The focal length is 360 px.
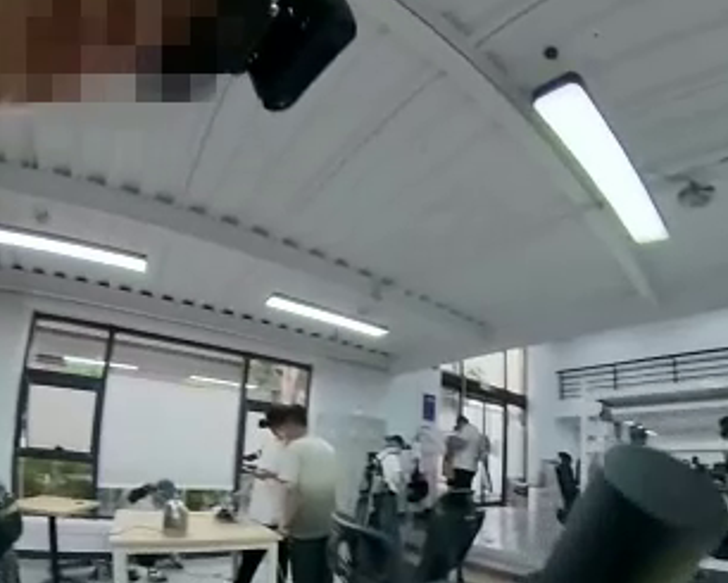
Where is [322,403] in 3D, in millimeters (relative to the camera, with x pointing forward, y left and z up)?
(4956, 619, -1554)

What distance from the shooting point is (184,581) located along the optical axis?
2428 mm

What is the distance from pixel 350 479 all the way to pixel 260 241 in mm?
3142

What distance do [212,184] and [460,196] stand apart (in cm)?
156.9

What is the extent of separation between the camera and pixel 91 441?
3.441 m

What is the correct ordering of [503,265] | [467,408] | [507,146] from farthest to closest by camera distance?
[467,408]
[503,265]
[507,146]

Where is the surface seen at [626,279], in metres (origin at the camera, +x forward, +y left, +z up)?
(2.806, -2.296, 0.246)

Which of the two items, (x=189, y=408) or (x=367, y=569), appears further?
(x=189, y=408)

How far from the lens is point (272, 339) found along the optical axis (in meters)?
4.681

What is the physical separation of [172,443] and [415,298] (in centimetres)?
334.9

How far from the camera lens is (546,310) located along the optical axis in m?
3.619

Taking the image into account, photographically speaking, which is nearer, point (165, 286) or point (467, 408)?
point (165, 286)

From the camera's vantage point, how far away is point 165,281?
12.065 ft

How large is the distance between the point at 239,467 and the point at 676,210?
5.181 meters

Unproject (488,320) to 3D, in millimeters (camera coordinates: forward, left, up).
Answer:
(4000, -1417, -280)

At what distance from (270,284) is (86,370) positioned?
243.8 cm

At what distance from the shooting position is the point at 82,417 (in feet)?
11.453

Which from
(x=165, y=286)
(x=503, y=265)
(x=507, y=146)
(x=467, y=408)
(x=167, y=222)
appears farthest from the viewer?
(x=467, y=408)

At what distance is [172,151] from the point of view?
6.914ft

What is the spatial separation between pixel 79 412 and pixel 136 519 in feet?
7.989

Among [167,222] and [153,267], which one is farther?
[153,267]

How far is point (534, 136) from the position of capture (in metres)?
1.568

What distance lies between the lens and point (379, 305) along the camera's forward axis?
12.291 ft
